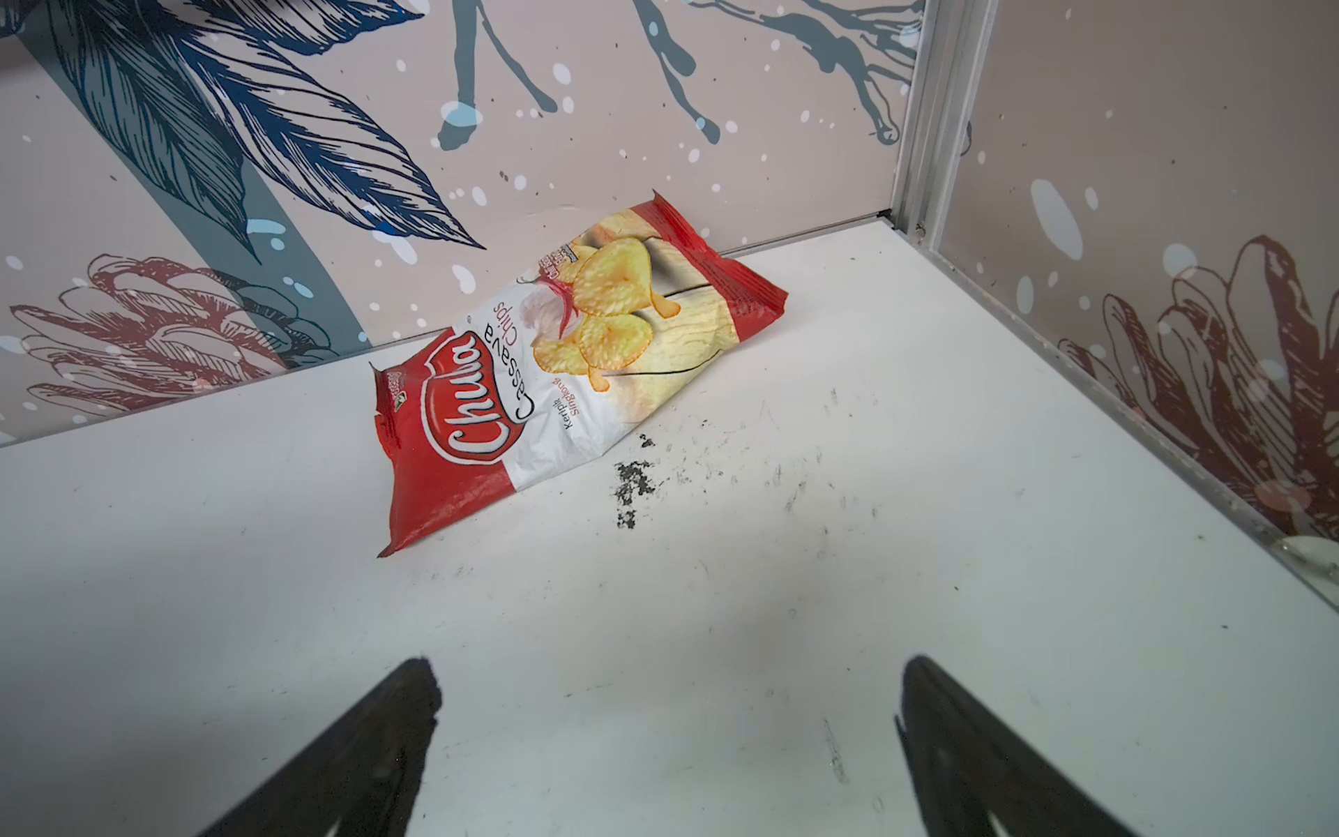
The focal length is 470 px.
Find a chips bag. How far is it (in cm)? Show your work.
Location: (537, 381)
Edges: (395, 476), (720, 256)
Apparent span = sqrt((720 - 395)^2 + (476 - 256)^2) = 392 px
True span ≈ 25.5 cm
Depth = focal length * true span / apparent span = 470 * 25.5 / 392 = 30.6 cm
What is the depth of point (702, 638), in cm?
22.7
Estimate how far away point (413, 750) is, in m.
0.09
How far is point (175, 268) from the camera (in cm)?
40.8
